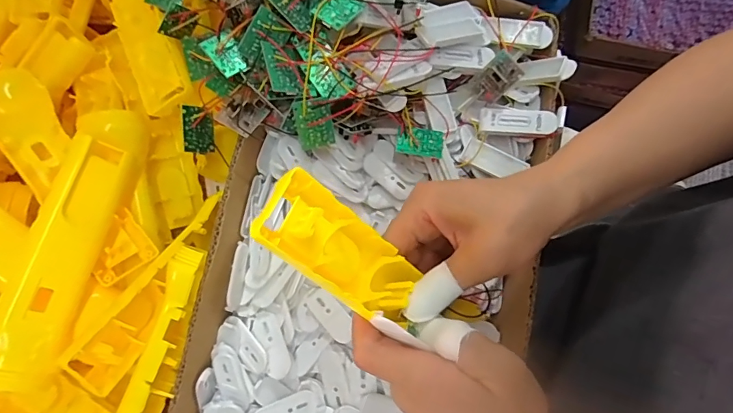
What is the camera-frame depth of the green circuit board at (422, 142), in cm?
33.0
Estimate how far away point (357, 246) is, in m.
0.22
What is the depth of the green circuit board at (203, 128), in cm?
32.8
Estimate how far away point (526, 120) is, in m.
0.33
